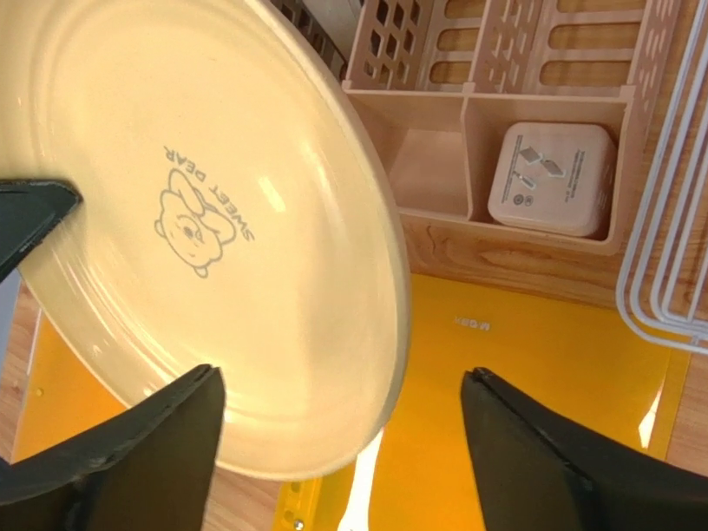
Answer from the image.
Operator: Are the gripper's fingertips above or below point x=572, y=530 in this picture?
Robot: Above
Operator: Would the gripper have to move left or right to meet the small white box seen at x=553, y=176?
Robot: Right
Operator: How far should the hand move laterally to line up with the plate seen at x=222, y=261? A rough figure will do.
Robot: Left: 4 cm
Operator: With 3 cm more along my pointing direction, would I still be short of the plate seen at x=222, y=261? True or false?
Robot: True
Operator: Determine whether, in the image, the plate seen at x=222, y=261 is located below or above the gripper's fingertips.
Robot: Above
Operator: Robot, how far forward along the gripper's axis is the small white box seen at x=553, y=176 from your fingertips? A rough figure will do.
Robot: 17 cm
